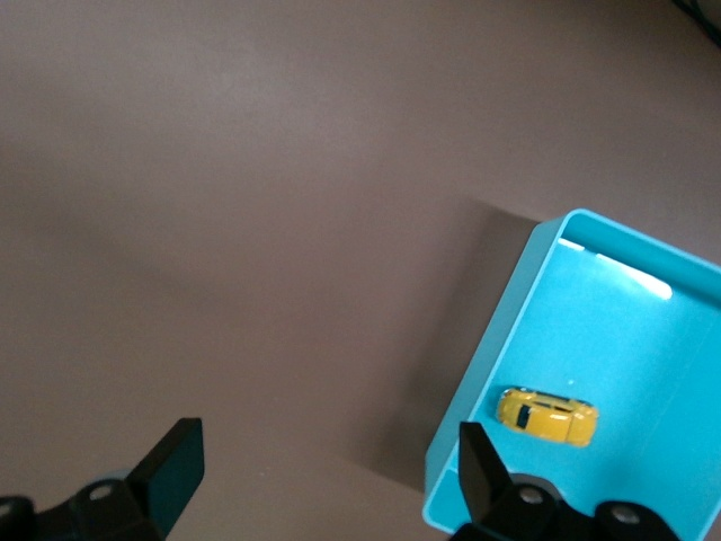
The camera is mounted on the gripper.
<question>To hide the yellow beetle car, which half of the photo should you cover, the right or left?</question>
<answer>right</answer>
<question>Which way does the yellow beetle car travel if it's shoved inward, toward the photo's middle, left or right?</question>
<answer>left</answer>
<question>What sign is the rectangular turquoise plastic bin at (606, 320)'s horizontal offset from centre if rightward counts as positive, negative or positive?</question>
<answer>positive</answer>
